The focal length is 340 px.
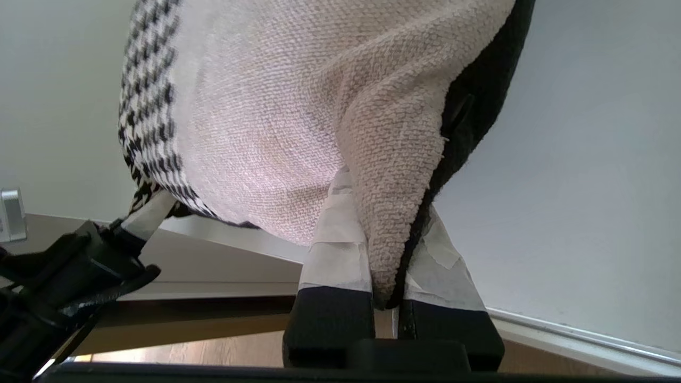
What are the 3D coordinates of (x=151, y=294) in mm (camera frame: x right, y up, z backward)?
(-305, -163, -544)

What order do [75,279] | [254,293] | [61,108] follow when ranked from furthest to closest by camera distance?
[254,293]
[61,108]
[75,279]

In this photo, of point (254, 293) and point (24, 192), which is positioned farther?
point (254, 293)

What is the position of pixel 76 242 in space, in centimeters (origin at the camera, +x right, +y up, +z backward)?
(-25.3, -4.7, -32.1)

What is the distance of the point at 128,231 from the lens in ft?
1.10

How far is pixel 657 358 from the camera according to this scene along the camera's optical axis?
45.6cm

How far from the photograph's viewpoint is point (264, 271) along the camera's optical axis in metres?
0.70

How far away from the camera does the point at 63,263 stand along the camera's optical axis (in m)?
0.32

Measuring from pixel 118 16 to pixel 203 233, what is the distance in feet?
1.15

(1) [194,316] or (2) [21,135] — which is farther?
(1) [194,316]

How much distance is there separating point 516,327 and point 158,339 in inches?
25.81

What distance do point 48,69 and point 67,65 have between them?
0.071 feet

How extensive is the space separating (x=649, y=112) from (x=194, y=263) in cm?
75.3

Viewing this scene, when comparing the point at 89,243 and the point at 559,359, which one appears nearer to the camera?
the point at 89,243

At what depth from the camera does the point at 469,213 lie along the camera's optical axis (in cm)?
64.5

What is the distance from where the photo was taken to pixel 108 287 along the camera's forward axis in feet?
1.08

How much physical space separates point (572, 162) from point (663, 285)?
207mm

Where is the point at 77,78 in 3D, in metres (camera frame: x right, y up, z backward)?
(-0.347, 0.151, -0.444)

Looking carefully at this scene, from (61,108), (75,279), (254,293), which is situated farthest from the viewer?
(254,293)

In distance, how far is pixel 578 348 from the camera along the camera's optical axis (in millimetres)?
510

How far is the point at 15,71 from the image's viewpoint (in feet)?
1.32

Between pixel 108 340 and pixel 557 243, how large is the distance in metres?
0.78

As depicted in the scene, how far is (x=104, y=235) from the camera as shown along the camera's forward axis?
32.5cm
